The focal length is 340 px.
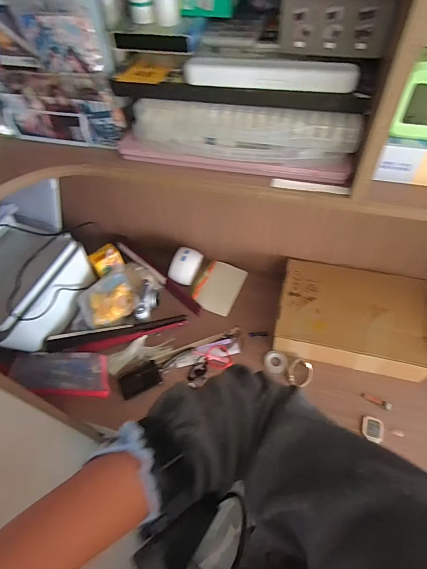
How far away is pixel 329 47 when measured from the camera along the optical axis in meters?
0.357

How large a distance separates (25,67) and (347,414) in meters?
0.837

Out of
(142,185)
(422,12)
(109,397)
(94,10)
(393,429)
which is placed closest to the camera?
(422,12)

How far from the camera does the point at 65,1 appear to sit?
15.35 inches

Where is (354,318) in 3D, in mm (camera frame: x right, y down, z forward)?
(316, 77, 745)

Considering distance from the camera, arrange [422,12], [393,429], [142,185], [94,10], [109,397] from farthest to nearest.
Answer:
[142,185] → [109,397] → [393,429] → [94,10] → [422,12]

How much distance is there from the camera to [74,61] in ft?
1.386

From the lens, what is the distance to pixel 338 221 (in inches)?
28.37

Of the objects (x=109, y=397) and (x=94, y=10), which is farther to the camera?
(x=109, y=397)

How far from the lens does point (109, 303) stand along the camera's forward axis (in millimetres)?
815

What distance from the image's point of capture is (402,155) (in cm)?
37.5

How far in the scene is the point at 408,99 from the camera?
1.120 ft

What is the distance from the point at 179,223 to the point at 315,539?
783mm

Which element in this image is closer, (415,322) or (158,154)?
(158,154)

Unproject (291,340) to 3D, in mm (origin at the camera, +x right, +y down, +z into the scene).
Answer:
(171, 124, 733)

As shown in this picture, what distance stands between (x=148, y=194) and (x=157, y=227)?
0.094 m

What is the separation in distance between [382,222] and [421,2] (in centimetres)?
52.6

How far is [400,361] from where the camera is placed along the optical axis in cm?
68.9

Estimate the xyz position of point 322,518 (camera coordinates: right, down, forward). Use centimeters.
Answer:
(6.6, 14.1, 19.9)

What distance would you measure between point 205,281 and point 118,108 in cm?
52.0

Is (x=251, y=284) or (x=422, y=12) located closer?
(x=422, y=12)

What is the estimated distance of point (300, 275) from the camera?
2.638 ft

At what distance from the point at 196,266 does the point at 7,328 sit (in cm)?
44.7
